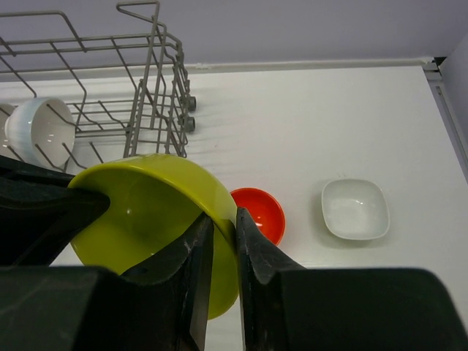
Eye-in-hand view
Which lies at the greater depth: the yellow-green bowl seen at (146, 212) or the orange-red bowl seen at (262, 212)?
The orange-red bowl is the more distant one.
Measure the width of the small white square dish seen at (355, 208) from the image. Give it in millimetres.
That'd be about 101 millimetres.
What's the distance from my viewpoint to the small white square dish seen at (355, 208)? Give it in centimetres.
I'd say 48.6 centimetres.
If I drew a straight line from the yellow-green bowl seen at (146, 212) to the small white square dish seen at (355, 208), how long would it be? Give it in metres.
Around 0.384 metres, point to point.
